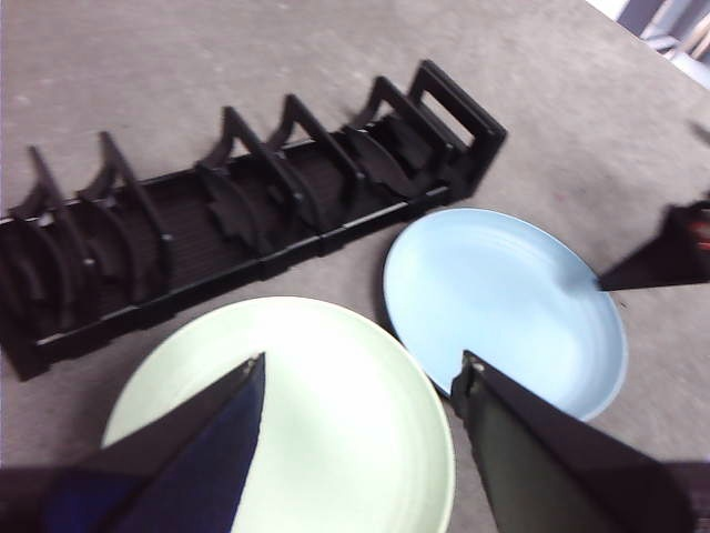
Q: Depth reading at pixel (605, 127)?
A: 64.0 cm
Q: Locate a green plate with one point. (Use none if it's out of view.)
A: (334, 410)
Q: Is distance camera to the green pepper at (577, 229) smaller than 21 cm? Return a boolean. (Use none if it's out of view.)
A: none
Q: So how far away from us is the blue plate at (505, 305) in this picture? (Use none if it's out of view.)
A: 42.6 cm
